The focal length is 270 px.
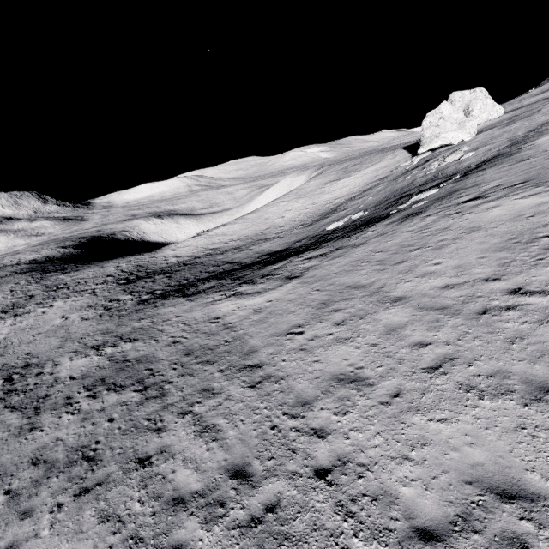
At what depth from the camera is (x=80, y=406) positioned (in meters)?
12.8

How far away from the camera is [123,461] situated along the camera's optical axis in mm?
8961

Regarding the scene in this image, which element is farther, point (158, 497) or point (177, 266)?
point (177, 266)

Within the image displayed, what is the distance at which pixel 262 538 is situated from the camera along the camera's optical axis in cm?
578

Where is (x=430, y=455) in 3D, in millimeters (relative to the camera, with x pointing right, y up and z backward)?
(3388, -3948, -5973)

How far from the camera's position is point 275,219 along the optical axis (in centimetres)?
5194

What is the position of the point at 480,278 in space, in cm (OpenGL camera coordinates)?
(770, -14, -1024)

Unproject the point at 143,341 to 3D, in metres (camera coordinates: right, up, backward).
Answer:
(-8.36, -4.30, -17.55)

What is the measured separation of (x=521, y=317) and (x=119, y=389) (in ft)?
52.5

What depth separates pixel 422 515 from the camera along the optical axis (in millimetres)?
5184

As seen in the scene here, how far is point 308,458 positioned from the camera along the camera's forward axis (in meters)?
6.93

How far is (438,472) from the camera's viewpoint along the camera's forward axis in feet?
18.6

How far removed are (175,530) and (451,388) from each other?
765 cm

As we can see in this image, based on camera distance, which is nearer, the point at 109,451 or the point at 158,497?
the point at 158,497

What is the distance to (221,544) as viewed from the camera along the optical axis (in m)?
5.95

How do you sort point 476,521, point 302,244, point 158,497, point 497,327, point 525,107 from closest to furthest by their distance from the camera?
point 476,521 → point 158,497 → point 497,327 → point 302,244 → point 525,107

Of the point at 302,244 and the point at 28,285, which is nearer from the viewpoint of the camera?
the point at 302,244

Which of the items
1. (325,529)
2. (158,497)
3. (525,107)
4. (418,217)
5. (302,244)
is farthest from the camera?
(525,107)

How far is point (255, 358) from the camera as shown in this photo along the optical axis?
11.6 m

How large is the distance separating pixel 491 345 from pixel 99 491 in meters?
12.2

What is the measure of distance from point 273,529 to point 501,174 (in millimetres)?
23460

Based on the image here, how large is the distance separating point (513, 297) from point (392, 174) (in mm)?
37056

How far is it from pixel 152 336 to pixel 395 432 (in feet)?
51.6
